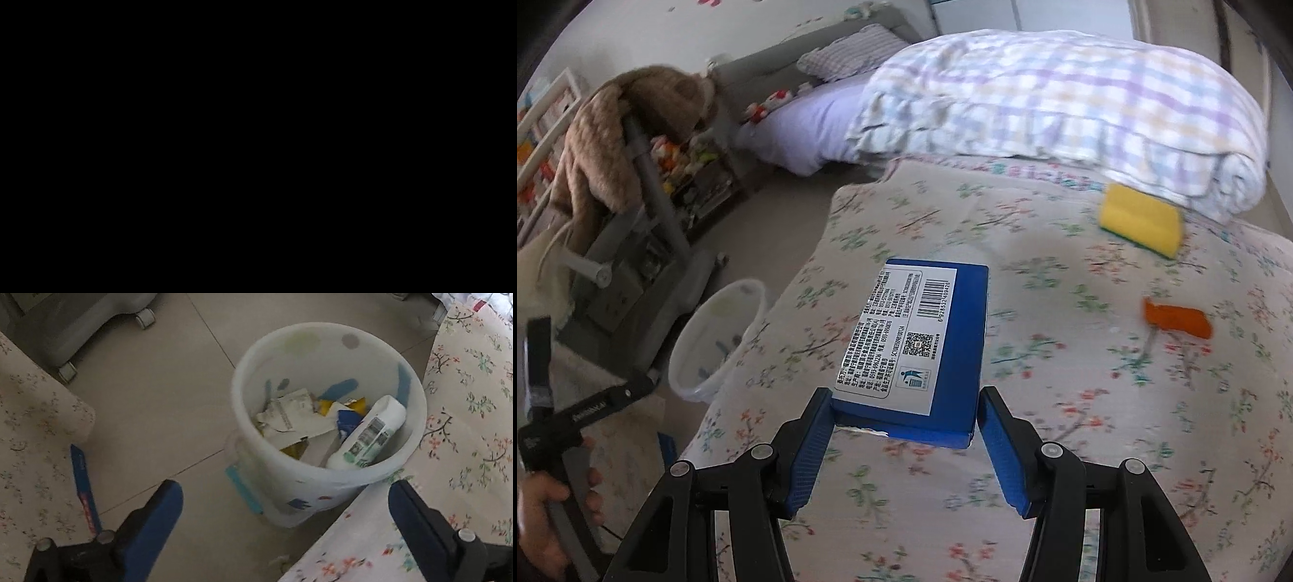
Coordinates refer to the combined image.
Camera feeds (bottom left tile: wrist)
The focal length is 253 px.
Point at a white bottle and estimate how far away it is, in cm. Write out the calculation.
Location: (367, 438)
Edge pixels: (355, 428), (382, 450)
Size in pixels = √((382 - 355)² + (450 - 428)²) = 35 px
True size ≈ 3.4 cm
Depth = focal length × true size / size in pixels = 253 × 3.4 / 35 = 24.6 cm
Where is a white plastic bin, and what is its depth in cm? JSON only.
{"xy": [254, 360], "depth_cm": 24.8}
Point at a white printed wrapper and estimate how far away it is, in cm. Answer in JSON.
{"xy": [290, 417], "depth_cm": 27.4}
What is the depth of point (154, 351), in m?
0.632
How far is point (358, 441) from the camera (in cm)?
23.9
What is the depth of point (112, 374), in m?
0.590
